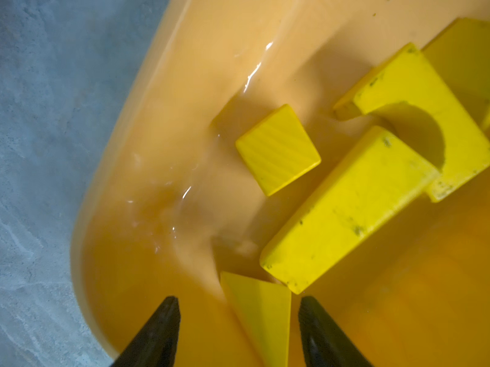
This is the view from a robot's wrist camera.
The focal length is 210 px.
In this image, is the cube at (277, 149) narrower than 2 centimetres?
nope

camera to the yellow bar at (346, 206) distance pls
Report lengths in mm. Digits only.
102

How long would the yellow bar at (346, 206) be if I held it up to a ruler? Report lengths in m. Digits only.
0.09

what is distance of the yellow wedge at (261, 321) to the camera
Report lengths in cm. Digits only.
11

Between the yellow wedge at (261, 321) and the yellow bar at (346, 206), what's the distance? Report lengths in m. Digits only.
0.07

